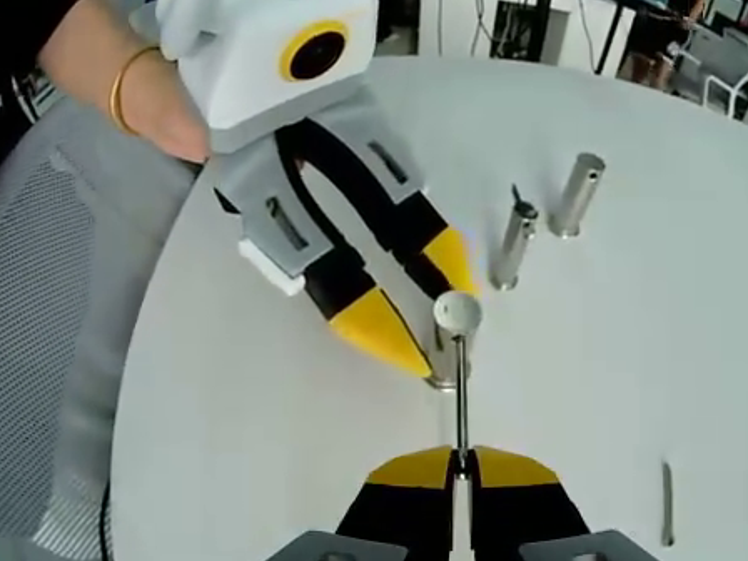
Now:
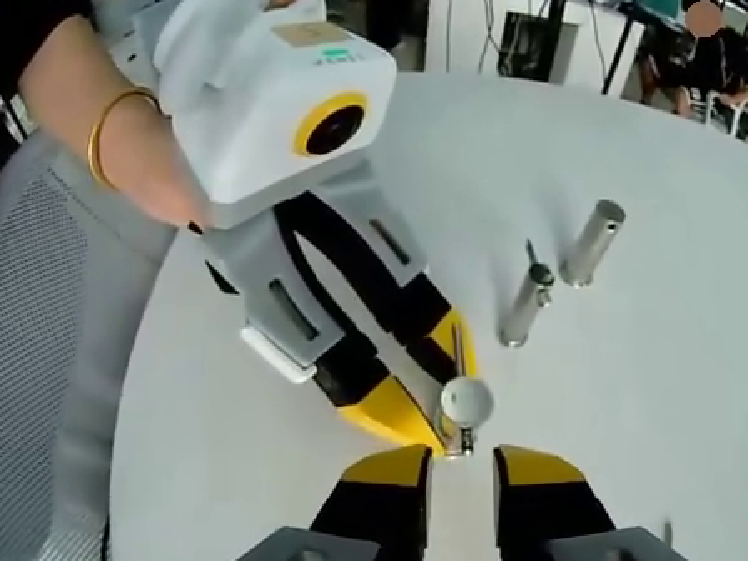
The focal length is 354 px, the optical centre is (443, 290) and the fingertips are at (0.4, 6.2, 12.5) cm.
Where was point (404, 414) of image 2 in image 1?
[391, 328]
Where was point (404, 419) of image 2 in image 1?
[392, 334]
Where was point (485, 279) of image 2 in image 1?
[479, 233]
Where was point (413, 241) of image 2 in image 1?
[411, 162]
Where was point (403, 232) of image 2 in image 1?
[401, 154]
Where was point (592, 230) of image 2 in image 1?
[575, 182]
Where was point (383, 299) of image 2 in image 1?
[378, 217]
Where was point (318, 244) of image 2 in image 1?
[319, 167]
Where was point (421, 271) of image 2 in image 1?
[418, 190]
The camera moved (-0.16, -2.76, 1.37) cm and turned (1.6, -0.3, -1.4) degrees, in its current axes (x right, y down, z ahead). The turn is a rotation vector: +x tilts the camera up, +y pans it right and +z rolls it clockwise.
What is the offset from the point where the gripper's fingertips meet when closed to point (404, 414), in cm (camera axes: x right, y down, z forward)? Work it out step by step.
Same point in image 1: (391, 328)
Lens distortion: too large to triangulate
Depth: about 13.3 cm
Right of the camera: about -1.5 cm
Down from the camera: about 4.9 cm
Offset = (right, down, depth) - fingertips = (-1.5, 4.9, 13.3) - (0.4, 6.2, 12.5) = (-1.9, -1.3, 0.8) cm
Between the fingers? maybe
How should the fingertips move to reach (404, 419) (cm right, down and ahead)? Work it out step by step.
Same point in image 1: (392, 334)
Lens distortion: too large to triangulate
Depth: about 13.3 cm
Right of the camera: about -1.5 cm
Down from the camera: about 5.1 cm
Offset = (right, down, depth) - fingertips = (-1.5, 5.1, 13.3) - (0.4, 6.2, 12.5) = (-1.9, -1.1, 0.8) cm
Between the fingers? maybe
